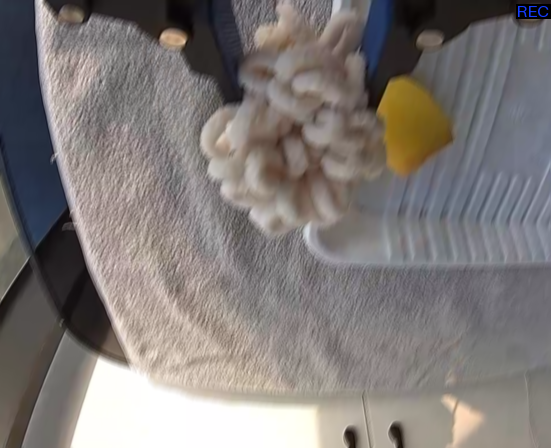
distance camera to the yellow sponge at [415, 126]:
142 mm
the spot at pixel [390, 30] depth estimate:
73 mm
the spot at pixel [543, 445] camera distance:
328 mm
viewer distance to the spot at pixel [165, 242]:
234 mm
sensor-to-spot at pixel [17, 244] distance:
524 mm
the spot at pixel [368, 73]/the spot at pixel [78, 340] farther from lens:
The spot at pixel [78, 340]
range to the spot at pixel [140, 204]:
215 mm
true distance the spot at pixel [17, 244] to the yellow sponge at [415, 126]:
670 mm
